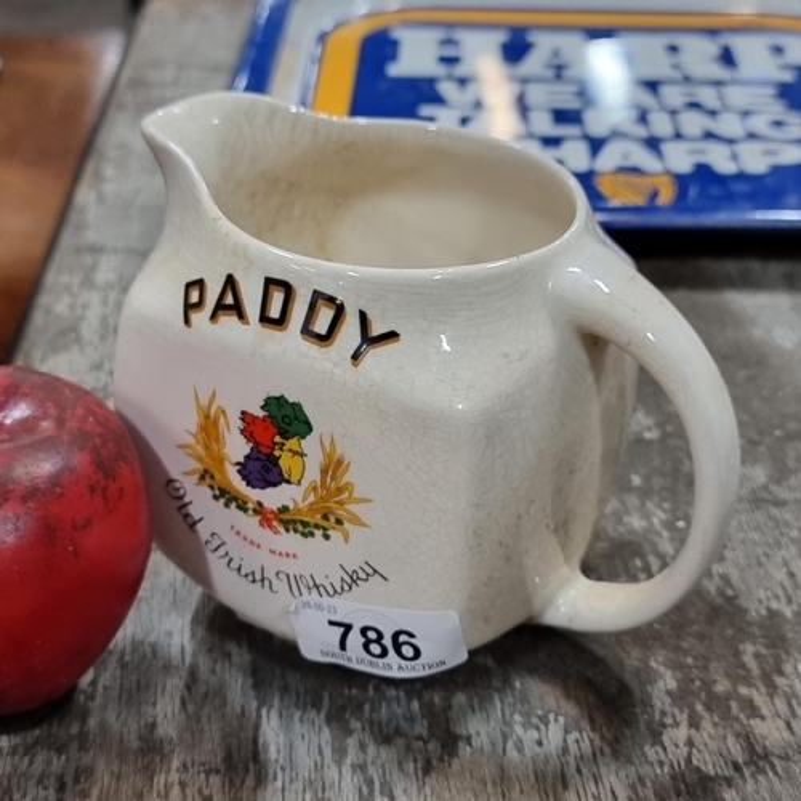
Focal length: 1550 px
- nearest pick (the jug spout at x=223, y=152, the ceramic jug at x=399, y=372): the ceramic jug
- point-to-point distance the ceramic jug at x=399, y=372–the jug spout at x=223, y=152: 88 mm
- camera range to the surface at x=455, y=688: 370 mm
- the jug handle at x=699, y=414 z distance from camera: 315 mm
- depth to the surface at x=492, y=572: 336 mm
